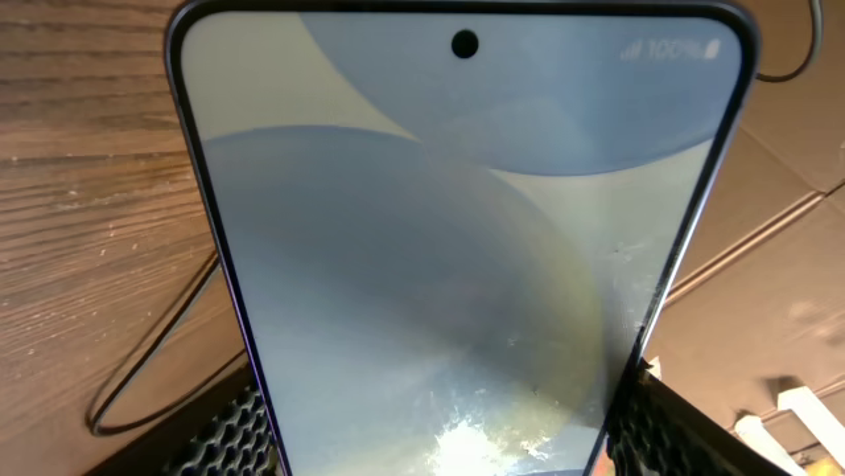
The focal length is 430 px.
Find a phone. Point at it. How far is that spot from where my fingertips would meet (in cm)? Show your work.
Where the fingertips would meet: pixel (419, 390), depth ~ 9.5 cm
Phone: pixel (461, 251), depth ~ 7.1 cm
Ahead = object depth - fingertip depth = 7.1 - 9.5 = -2.4 cm
Right of the fingertips ~ 0.7 cm
Down from the fingertips ~ -3.2 cm
Distance = sqrt(ahead**2 + right**2 + down**2) = sqrt((-2.4)**2 + 0.7**2 + (-3.2)**2) = 4.1 cm
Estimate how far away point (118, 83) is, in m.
0.12
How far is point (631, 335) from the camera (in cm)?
7.7
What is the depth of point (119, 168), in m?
0.14
